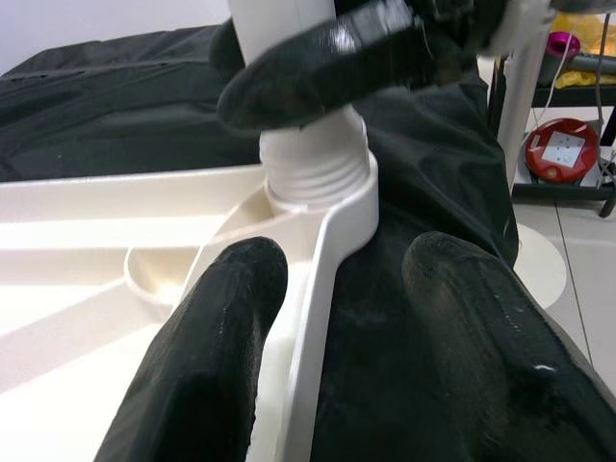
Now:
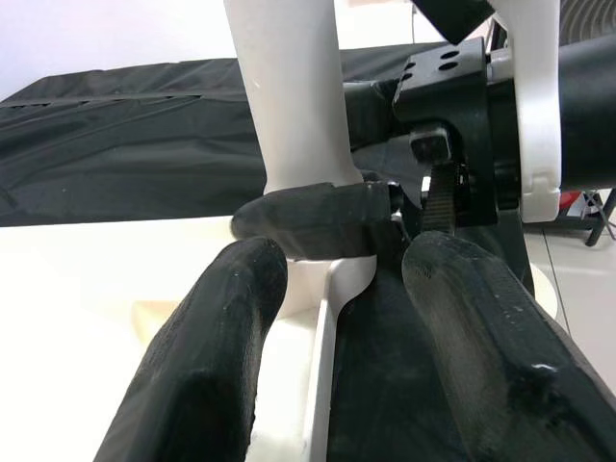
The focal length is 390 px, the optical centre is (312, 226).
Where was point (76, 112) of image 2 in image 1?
[73, 81]
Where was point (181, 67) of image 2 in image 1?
[176, 35]
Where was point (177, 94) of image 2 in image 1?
[171, 61]
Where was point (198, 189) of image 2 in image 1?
[187, 149]
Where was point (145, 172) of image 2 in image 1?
[137, 135]
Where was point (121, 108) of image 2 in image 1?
[116, 76]
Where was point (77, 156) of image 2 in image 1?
[72, 123]
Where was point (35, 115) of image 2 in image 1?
[33, 87]
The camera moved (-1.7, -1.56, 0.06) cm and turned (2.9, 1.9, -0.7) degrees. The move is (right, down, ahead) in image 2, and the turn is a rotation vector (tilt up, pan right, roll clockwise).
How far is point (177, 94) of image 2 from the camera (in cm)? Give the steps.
In image 1: (171, 61)
Lens distortion: small
With the camera's turn undone = (171, 61) rotated by (-2.9, -1.9, 0.7) degrees = (161, 80)
Parallax in x = 161 − 177 = -16 px
Pixels from centre = 161 − 312 = -151 px
Depth = (focal length × move right − pixels from centre × move ahead) ÷ parallax = (390 × (-1.7) − (-151) × 0.06) ÷ (-16) = (-663 − (-9.06)) ÷ (-16) = -653.94 ÷ (-16) = 40.9 cm
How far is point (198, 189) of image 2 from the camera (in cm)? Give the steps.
In image 1: (187, 149)
Lens distortion: small
With the camera's turn undone = (187, 149) rotated by (-2.9, -1.9, 0.7) degrees = (175, 167)
Parallax in x = 175 − 198 = -23 px
Pixels from centre = 175 − 312 = -137 px
Depth = (focal length × move right − pixels from centre × move ahead) ÷ parallax = (390 × (-1.7) − (-137) × 0.06) ÷ (-23) = (-663 − (-8.22)) ÷ (-23) = -654.78 ÷ (-23) = 28.5 cm
